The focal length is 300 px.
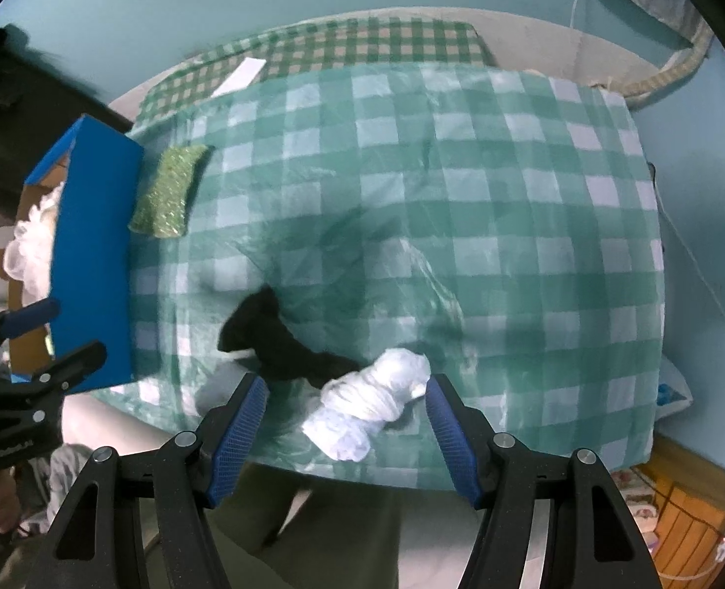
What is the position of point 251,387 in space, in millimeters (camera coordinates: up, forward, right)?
(-34, 103, -41)

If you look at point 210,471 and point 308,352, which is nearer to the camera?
point 210,471

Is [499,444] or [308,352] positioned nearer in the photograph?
[499,444]

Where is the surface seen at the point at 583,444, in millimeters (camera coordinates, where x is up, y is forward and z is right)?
(-127, 187, 194)

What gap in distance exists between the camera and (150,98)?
2.394ft

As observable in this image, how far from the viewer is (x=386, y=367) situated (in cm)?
19.2

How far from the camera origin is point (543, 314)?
0.673 ft

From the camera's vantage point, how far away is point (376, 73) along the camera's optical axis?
0.808ft

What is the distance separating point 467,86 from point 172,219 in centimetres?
32.1

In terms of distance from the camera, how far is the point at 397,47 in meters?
0.601

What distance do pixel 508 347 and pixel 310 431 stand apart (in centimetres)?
15.5

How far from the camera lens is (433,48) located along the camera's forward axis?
1.904 feet

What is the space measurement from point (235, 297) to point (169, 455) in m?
0.201

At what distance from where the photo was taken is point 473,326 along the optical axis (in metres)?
0.214

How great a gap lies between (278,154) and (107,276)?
0.744 ft

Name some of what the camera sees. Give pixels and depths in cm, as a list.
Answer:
- box [95,260]: 22.5 cm
- black sock [280,342]: 20.8 cm

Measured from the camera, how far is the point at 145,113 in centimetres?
73.6

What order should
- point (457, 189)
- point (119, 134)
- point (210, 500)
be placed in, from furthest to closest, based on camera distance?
1. point (119, 134)
2. point (457, 189)
3. point (210, 500)
